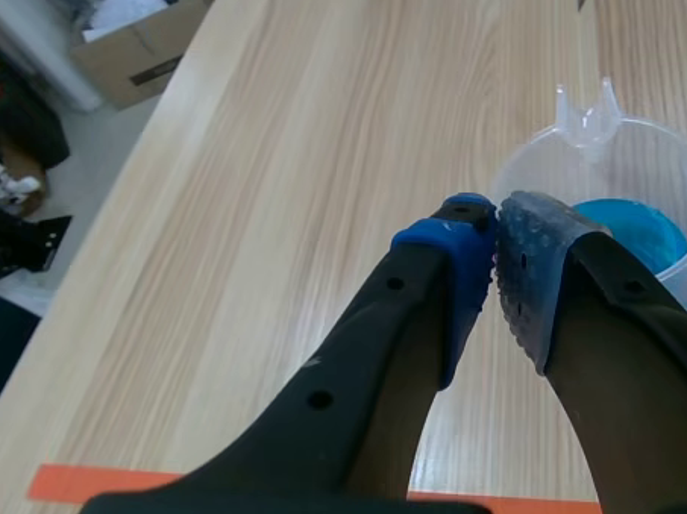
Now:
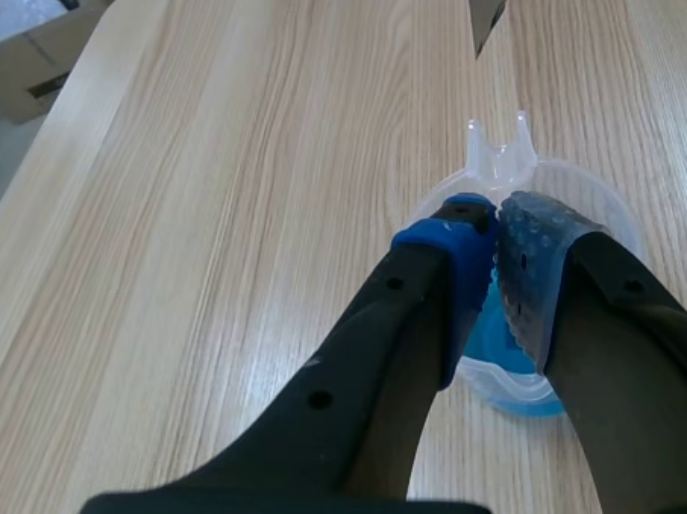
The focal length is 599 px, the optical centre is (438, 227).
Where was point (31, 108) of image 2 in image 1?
[132, 95]
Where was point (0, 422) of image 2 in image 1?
[129, 344]
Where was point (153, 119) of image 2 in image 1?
[260, 91]
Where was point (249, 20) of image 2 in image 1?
[347, 4]
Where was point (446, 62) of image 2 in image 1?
[532, 43]
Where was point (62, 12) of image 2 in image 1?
[163, 7]
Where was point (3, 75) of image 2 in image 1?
[109, 63]
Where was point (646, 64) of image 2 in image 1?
out of view
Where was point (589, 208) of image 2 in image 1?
[668, 162]
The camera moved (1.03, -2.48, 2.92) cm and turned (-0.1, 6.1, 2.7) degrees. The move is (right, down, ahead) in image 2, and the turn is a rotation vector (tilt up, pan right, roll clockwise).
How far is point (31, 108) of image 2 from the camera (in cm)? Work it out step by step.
In image 1: (132, 95)
Lens distortion: too large to triangulate
Estimated depth: about 188.3 cm
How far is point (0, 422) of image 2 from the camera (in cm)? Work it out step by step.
In image 1: (129, 344)
Lens distortion: too large to triangulate
Estimated depth: about 33.8 cm
